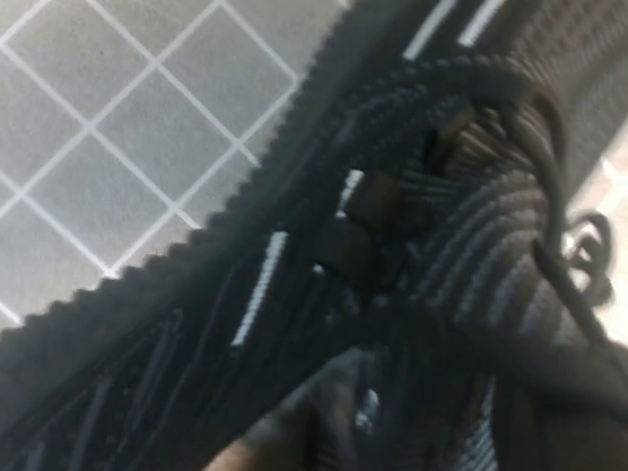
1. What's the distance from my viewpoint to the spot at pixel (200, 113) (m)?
0.292 metres
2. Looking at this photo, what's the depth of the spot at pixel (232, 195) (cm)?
29.5 centimetres
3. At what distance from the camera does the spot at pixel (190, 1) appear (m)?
0.291 metres
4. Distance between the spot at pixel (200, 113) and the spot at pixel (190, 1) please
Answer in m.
0.047 metres
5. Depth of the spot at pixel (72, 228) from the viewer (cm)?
27.9 centimetres
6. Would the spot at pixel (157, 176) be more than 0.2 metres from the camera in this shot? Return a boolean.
true
